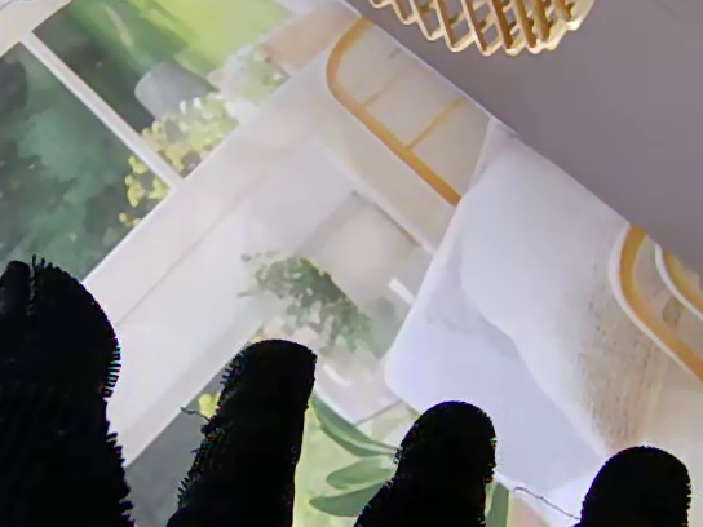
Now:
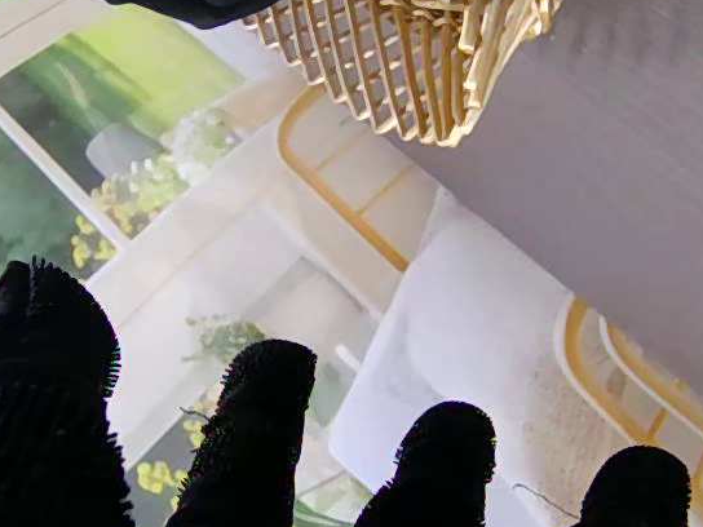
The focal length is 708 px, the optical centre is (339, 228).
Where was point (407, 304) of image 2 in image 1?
[460, 238]
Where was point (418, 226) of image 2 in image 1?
[469, 159]
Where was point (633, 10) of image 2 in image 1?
out of view
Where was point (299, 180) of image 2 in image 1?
[348, 115]
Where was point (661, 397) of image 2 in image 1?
out of view
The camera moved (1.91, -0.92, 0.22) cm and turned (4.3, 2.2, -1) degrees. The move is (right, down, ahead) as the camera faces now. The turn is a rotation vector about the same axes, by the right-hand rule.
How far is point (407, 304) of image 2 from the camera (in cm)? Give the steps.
Match in image 1: (460, 238)
Lens distortion: small
Corrected for the turn = (460, 238) rotated by (-4.3, -2.2, 1) degrees = (432, 293)
Disparity in x = 432 − 407 = 25 px
Pixels from centre = 432 − 339 = 93 px
Depth = (focal length × move right − pixels from centre × move ahead) ÷ disparity = (708 × 1.91 − 93 × 0.22) ÷ 25 = (1352.28 − 20.46) ÷ 25 = 1331.82 ÷ 25 = 53.3 cm
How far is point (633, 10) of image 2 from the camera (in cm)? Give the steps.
Match in image 1: out of view, so can't triangulate
Depth by eye ≈ 24.1 cm
